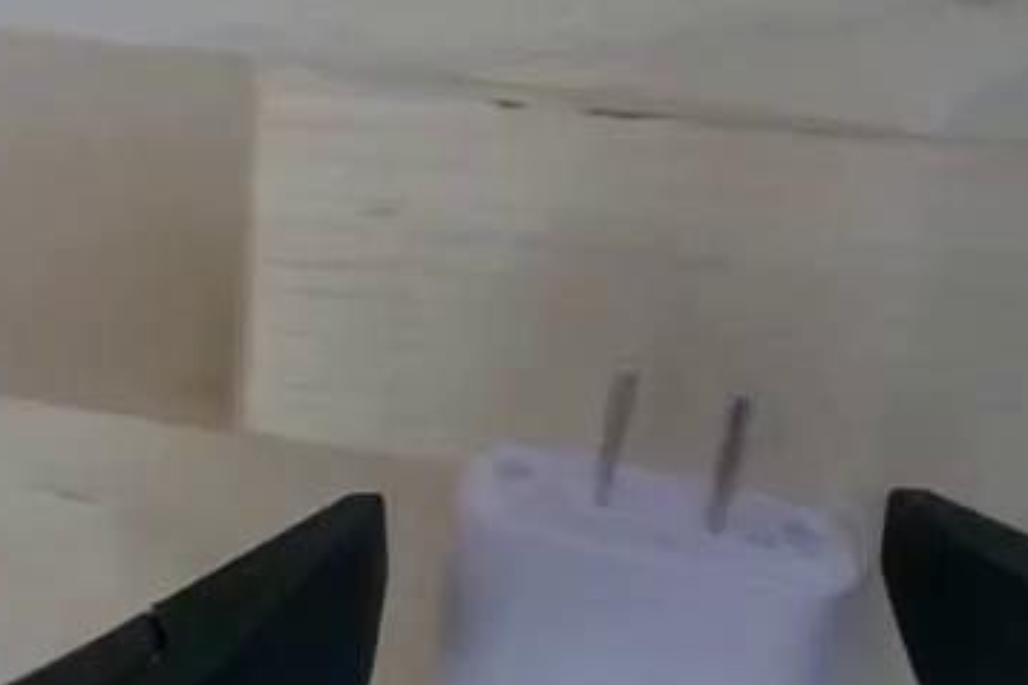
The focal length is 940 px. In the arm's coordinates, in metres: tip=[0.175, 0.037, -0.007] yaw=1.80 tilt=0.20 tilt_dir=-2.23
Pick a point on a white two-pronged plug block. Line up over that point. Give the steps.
White two-pronged plug block: pixel (632, 640)
Spot straight below the gripper: (648, 535)
Gap right in the picture: about -0.001 m
Gap up in the picture: about -0.010 m
Picture right, in the arm's axes = (cos(yaw), sin(yaw)) = (cos(1.80), sin(1.80)) = (-0.227, 0.974)
Picture up, in the arm's axes = (-sin(yaw), cos(yaw)) = (-0.974, -0.227)
Move = gap right * picture right + gap up * picture up = -0.001 * (-0.227, 0.974) + (-0.010) * (-0.974, -0.227) = (0.010, 0.001) m
Target = tip + move = (0.175, 0.037) + (0.010, 0.001) = (0.185, 0.038) m
Length of the move = sqrt(0.010^2 + 0.001^2) = 0.010 m
Already lined up (within 0.02 m)? 0.010 < 0.02, so yes
